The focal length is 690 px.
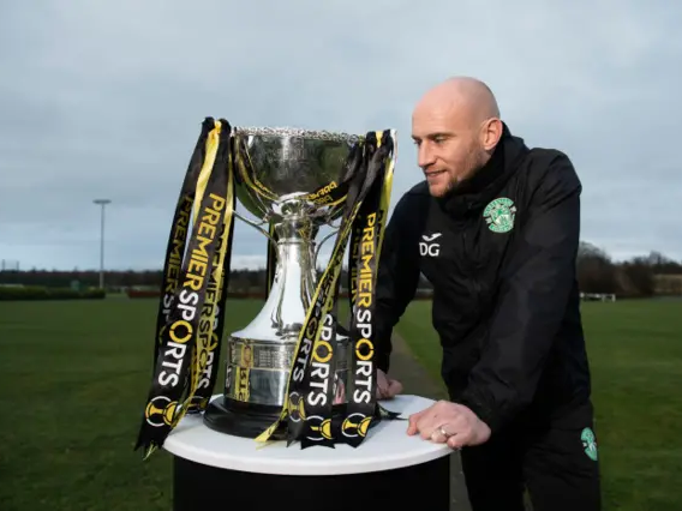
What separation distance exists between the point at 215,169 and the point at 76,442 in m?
6.40

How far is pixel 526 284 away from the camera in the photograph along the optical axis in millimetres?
1852

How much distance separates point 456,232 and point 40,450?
6.29 m

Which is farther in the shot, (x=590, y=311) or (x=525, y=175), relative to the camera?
(x=590, y=311)

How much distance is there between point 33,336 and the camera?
22281mm

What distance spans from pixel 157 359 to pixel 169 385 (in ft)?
0.29

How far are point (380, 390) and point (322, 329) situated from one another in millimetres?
440

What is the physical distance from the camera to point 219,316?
220 cm

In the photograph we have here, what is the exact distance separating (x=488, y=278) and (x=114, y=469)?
16.8ft

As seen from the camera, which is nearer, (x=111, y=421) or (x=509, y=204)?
(x=509, y=204)

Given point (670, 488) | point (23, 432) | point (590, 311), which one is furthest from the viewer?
point (590, 311)

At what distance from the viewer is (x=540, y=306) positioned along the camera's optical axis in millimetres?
1828

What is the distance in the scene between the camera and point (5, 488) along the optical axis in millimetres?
5723

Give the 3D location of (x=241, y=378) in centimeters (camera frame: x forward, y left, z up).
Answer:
(203, 29, -36)

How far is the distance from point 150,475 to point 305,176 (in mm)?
4704

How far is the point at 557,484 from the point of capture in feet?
7.36

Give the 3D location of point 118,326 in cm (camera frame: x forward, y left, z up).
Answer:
(2692, 859, -276)

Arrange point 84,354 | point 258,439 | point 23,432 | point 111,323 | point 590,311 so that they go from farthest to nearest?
point 590,311 → point 111,323 → point 84,354 → point 23,432 → point 258,439

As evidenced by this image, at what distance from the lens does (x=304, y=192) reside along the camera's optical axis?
81.7 inches

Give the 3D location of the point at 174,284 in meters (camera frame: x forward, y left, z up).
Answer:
(2.08, 0.50, -0.09)

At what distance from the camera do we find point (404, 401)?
2.32 meters

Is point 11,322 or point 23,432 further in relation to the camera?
point 11,322

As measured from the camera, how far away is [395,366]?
42.5ft
